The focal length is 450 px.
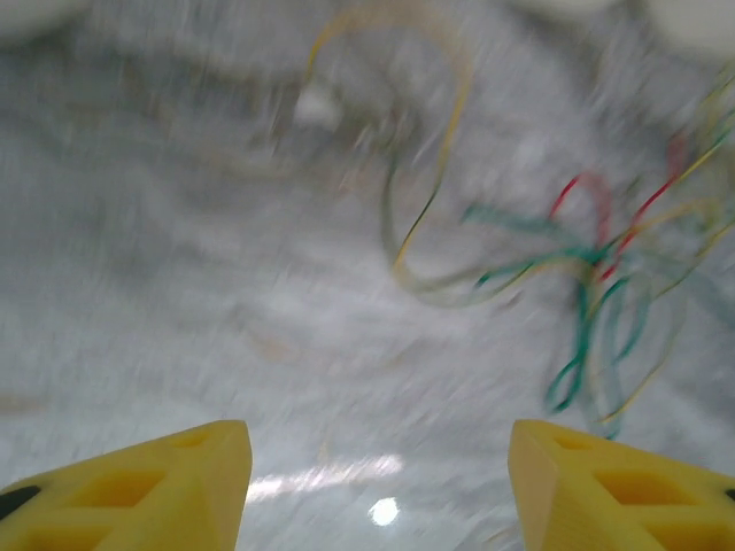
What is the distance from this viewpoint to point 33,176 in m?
0.161

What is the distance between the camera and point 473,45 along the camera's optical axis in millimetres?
250

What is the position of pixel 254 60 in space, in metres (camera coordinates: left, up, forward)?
(0.052, 0.095, 0.196)

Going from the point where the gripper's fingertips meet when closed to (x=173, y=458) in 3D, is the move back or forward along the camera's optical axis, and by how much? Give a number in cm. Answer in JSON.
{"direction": "back", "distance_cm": 1.9}

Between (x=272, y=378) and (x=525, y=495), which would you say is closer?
(x=525, y=495)

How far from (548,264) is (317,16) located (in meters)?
0.186

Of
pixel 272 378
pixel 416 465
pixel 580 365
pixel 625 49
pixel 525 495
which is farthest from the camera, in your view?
pixel 625 49

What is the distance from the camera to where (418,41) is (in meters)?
0.233

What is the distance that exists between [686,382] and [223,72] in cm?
37.1

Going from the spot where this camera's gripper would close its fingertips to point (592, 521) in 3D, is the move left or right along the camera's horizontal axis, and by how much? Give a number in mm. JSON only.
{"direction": "right", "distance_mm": 28}

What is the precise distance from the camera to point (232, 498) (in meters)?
0.085

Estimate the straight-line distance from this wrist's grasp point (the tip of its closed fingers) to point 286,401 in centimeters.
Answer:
11.7

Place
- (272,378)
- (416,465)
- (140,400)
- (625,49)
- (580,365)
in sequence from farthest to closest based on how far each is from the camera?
(625,49)
(580,365)
(416,465)
(272,378)
(140,400)

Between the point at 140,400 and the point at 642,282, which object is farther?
the point at 642,282

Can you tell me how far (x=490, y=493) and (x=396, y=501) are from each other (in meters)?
0.061

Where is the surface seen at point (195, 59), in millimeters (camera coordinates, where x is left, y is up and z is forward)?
(74, 90, 185)

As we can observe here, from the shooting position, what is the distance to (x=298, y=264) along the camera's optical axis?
20.4 cm

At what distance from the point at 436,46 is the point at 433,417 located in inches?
7.71

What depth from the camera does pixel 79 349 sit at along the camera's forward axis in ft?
0.546

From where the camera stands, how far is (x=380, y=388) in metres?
0.221

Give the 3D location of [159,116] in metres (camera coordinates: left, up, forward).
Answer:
(0.086, 0.064, 0.179)

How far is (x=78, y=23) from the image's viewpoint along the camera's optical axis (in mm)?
167

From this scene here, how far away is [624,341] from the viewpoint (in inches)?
11.91

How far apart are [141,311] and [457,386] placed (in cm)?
15.8

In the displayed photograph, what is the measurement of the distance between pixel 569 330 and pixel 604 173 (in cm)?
10.7

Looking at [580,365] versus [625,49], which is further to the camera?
[625,49]

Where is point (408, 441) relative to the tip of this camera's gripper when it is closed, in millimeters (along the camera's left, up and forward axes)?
(-16, -49, 135)
